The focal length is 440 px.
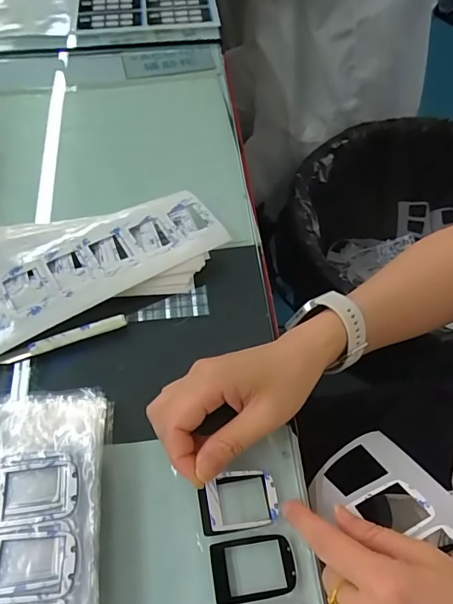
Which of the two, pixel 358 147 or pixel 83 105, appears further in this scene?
pixel 358 147

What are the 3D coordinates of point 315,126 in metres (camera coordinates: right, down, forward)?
(0.171, -0.326, 0.906)

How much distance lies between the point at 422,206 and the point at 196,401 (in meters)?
0.911

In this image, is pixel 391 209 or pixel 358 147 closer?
pixel 358 147

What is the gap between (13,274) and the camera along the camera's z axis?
14.72 inches

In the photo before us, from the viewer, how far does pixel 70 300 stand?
1.183ft

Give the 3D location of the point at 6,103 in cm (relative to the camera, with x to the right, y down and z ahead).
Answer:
(-26.1, -22.7, 56.4)

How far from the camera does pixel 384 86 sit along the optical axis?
96.0 centimetres

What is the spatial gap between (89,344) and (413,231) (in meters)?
0.895

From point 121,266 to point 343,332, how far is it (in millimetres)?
192

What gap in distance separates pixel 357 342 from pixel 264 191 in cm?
62.6

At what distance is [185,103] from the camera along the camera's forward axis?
57.9 cm

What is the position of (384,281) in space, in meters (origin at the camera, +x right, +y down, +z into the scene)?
(0.127, -0.013, 0.357)

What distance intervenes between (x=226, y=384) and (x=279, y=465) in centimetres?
8.4

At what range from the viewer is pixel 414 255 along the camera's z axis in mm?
383

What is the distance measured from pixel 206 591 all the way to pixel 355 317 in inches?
8.17

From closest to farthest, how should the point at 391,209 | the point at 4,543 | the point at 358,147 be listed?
the point at 4,543 → the point at 358,147 → the point at 391,209

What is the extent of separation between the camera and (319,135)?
0.900 meters

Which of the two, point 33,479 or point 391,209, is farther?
point 391,209

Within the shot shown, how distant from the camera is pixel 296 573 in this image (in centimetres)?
24.8

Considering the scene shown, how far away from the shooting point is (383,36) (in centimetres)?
88.1

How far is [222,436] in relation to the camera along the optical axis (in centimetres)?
26.1

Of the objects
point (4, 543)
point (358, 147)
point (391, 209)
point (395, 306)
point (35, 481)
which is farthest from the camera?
point (391, 209)
